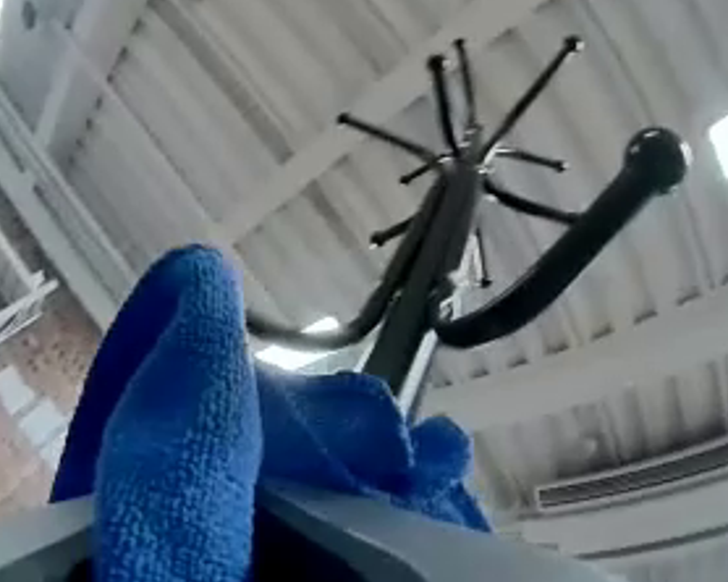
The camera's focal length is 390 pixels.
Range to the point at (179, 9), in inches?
The camera is 76.4 in from the point at (179, 9).
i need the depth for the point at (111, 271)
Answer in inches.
Estimated at 110.2 in.
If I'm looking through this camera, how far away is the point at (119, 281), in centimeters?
Around 281.7 cm.
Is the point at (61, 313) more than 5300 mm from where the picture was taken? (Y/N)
N.
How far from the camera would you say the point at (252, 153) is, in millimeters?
The camera is 2363 mm from the point at (252, 153).
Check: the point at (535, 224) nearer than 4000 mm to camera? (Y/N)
Y.
